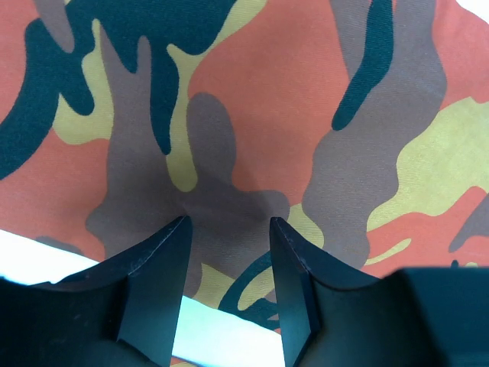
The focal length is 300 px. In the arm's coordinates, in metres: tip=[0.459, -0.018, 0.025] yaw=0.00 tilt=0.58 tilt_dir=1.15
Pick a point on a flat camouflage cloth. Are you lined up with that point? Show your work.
Flat camouflage cloth: at (253, 99)
Going straight down, the gripper lands at: (228, 218)
Error right in the picture ≈ 0.011 m
Error up in the picture ≈ 0.059 m
Picture right, in the arm's axes = (cos(yaw), sin(yaw)) = (cos(0.00), sin(0.00)) = (1.000, 0.000)
Picture up, in the arm's axes = (-sin(yaw), cos(yaw)) = (0.000, 1.000)
Move = error right · picture right + error up · picture up = 0.011 · (1.000, 0.000) + 0.059 · (0.000, 1.000) = (0.011, 0.059) m
Goal = tip + move = (0.459, -0.018) + (0.011, 0.059) = (0.470, 0.041) m
Distance to move = √(0.011² + 0.059²) = 0.060 m
Lined up (within 0.02 m)? 0.060 ≥ 0.02, so no
